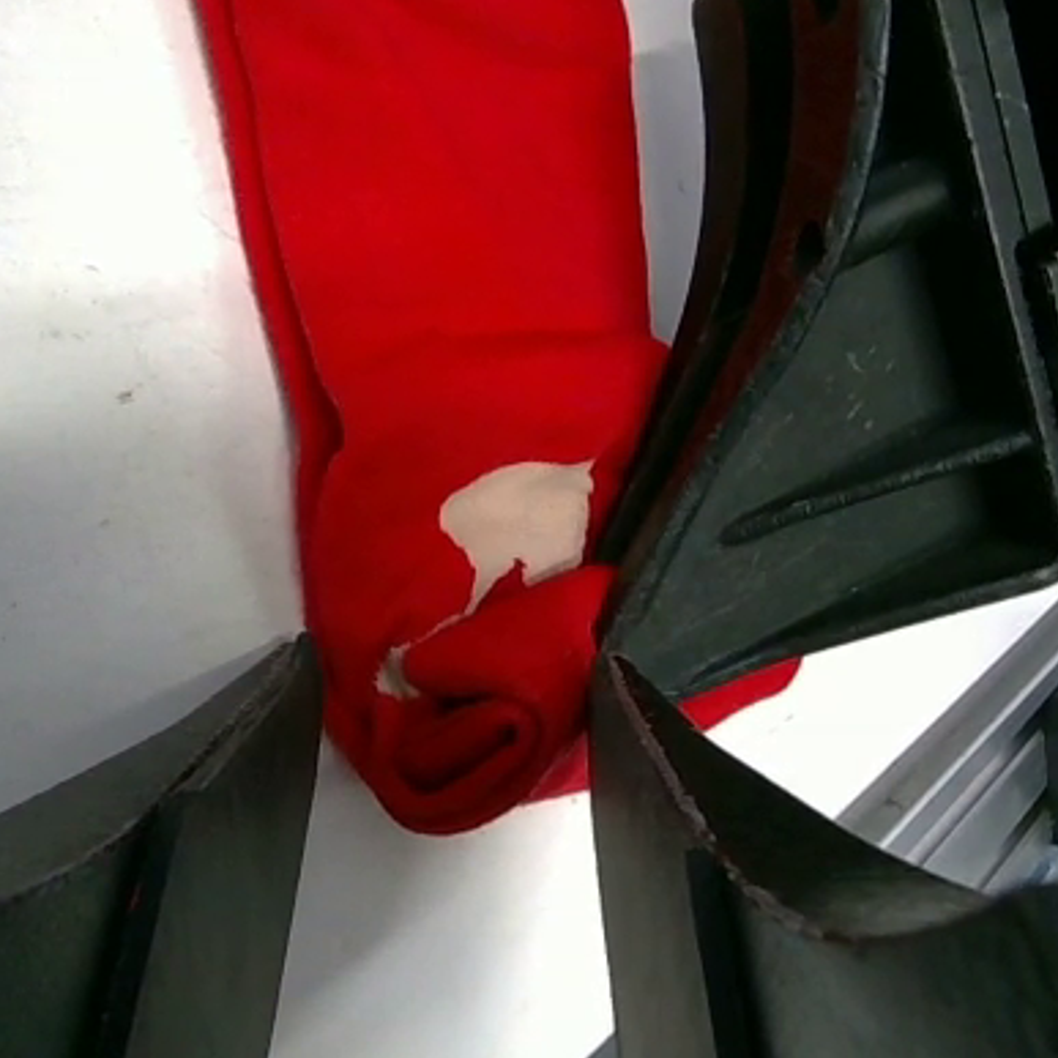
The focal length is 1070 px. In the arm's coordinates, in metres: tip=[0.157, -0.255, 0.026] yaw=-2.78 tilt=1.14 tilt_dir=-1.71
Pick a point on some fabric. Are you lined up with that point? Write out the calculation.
Fabric: at (422, 47)
Spot straight below the gripper: (378, 665)
Gap right in the image ≈ 0.002 m
Gap up in the image ≈ 0.094 m
Image right, in the arm's axes = (cos(yaw), sin(yaw)) = (cos(-2.78), sin(-2.78)) = (-0.935, -0.354)
Image up, in the arm's axes = (-sin(yaw), cos(yaw)) = (0.354, -0.935)
Move = gap right × image right + gap up × image up = 0.002 × (-0.935, -0.354) + 0.094 × (0.354, -0.935) = (0.031, -0.089) m
Goal = tip + move = (0.157, -0.255) + (0.031, -0.089) = (0.188, -0.344) m
Distance to move = √(0.031² + (-0.089)²) = 0.094 m
Lined up (within 0.02 m)? 0.094 ≥ 0.02, so no
